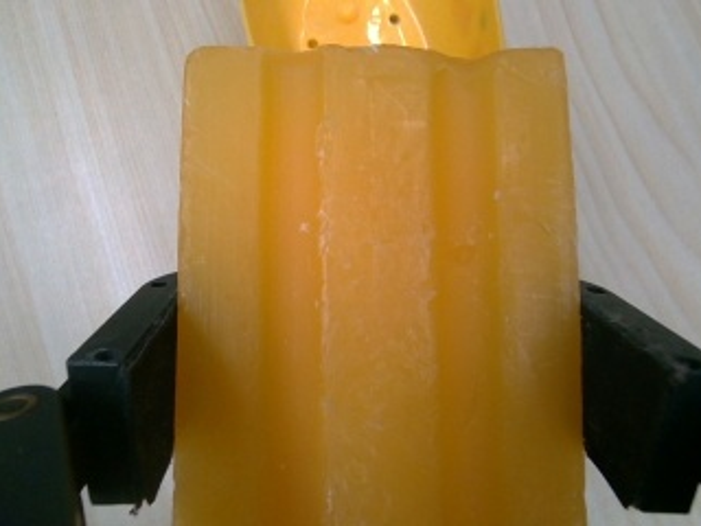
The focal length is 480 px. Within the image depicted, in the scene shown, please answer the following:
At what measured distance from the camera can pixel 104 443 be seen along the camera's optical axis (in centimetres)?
6.5

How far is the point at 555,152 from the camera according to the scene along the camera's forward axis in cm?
8.3

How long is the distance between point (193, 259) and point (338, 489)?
0.045m

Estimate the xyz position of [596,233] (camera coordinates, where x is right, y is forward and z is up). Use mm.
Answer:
(99, 198, 12)

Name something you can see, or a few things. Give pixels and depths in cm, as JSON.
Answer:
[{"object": "block", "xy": [380, 286], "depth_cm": 7.8}]

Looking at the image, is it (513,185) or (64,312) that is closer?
(513,185)

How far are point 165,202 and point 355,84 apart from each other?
0.130m

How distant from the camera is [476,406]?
0.259 feet

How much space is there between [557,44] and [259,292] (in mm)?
188

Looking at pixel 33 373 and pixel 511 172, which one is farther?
pixel 33 373

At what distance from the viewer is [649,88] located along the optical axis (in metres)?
0.206

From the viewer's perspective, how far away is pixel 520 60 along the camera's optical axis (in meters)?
0.085

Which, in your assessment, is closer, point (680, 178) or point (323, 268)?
point (323, 268)

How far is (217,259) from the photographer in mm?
79

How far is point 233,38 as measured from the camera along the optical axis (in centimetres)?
19.6

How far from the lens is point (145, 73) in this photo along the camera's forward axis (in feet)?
0.629

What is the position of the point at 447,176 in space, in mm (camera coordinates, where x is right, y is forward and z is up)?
(16, 82, 15)
